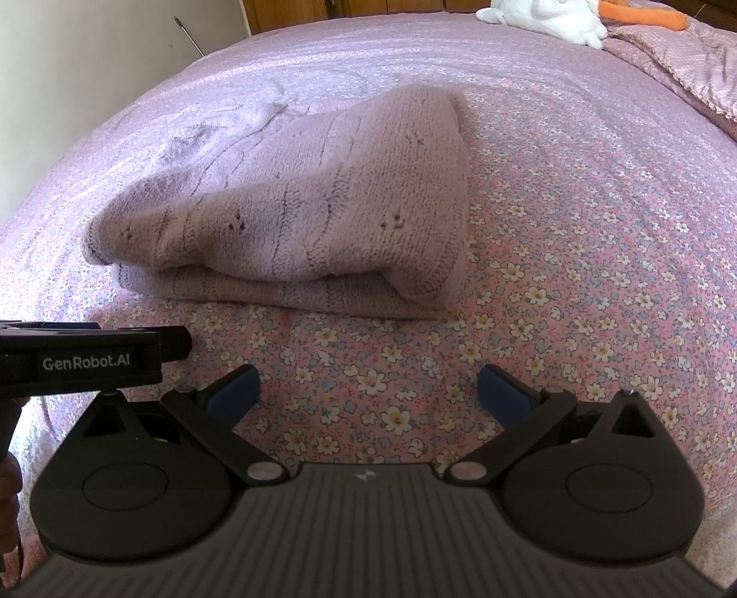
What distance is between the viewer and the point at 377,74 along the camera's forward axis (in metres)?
0.44

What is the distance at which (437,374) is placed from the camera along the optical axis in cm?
15.4

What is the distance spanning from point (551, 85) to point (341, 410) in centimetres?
50.1

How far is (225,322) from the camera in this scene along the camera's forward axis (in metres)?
0.19

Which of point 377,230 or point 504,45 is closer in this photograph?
point 377,230

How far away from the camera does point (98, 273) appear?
246 millimetres

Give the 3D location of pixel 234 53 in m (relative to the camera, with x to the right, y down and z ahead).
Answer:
(-0.426, -0.783, 0.832)

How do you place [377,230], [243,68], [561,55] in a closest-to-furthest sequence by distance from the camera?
1. [377,230]
2. [561,55]
3. [243,68]

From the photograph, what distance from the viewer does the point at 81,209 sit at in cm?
34.7

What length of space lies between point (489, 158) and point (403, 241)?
0.619 feet

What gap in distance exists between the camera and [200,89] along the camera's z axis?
0.57 metres

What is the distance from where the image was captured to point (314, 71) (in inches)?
19.40

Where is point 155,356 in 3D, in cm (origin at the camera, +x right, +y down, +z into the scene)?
(-8.0, 2.2, 11.1)

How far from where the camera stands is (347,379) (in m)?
0.16

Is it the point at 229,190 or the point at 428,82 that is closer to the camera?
the point at 229,190

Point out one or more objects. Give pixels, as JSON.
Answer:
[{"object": "pale wall", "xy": [92, 55]}, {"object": "quilted pink blanket", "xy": [681, 69]}]

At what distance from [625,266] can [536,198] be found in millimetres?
82

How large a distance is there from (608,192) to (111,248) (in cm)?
33.0
